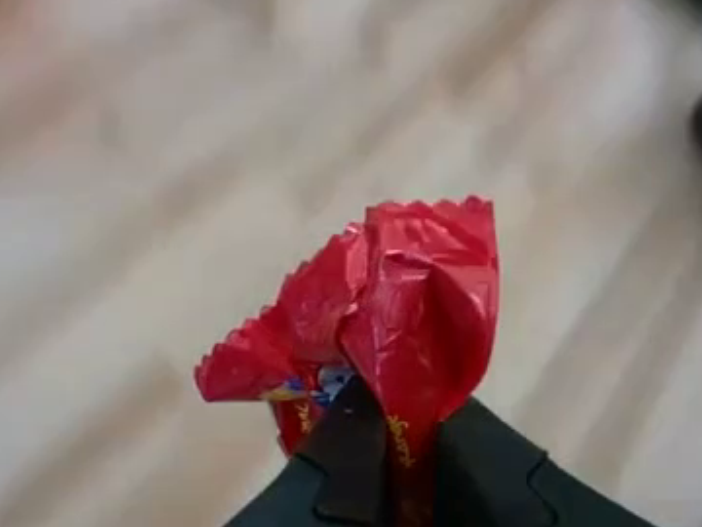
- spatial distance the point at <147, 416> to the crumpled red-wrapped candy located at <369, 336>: 0.265 m.
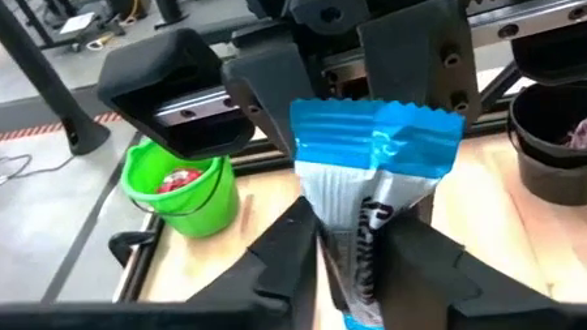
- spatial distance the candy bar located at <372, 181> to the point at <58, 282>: 2.149 m.
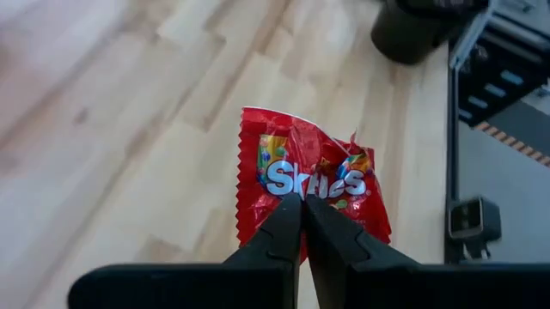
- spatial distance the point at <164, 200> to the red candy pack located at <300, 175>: 0.222 m.
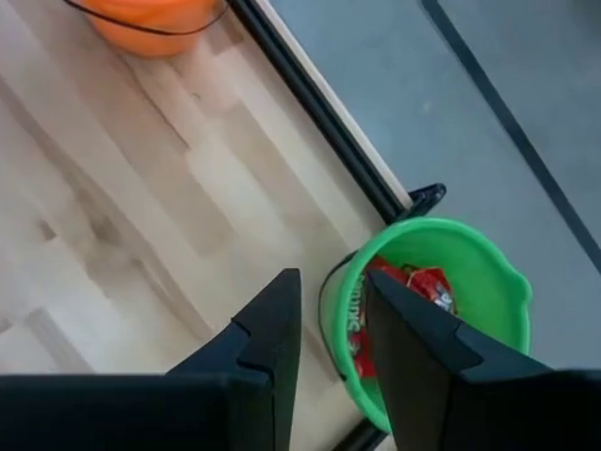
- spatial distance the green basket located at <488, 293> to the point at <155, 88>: 0.371 m.
